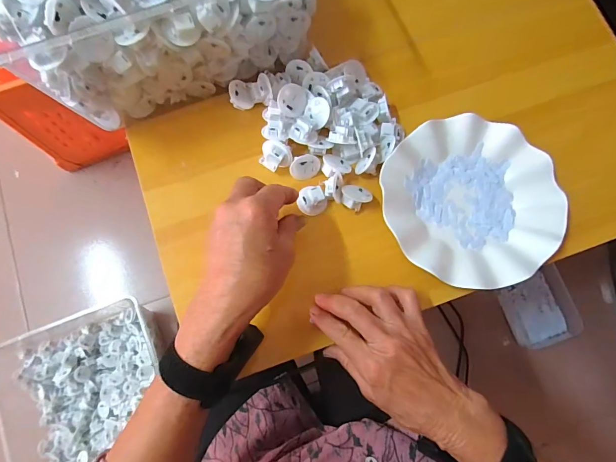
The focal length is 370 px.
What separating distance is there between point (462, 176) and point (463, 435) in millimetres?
259

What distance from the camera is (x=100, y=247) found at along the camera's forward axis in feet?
3.290

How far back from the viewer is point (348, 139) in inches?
15.40

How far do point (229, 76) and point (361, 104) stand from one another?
0.150 meters

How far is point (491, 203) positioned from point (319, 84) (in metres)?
0.230

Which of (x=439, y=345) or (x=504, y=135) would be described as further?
(x=439, y=345)

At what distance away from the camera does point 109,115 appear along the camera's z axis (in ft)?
1.318

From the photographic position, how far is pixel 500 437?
295 mm

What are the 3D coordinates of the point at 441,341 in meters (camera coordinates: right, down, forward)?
(0.317, 0.263, 0.863)

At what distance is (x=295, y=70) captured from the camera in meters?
0.422

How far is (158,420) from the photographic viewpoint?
252 millimetres

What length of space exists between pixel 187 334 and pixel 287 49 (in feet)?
1.037

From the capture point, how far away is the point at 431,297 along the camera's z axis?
0.382 m

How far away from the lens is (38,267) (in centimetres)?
91.1

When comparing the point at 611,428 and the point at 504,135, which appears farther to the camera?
the point at 611,428

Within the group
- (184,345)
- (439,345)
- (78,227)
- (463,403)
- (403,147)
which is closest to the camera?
(184,345)

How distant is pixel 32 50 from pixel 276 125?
0.681 ft

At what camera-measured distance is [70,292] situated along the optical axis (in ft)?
3.149

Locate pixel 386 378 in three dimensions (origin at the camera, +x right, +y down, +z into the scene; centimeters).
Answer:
(6.5, 12.2, 30.0)

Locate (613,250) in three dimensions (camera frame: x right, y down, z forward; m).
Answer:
(0.765, 0.050, 0.931)

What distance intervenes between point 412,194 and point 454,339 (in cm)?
60.0

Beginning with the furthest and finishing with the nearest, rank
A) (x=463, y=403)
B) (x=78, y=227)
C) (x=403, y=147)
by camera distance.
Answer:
(x=78, y=227), (x=403, y=147), (x=463, y=403)
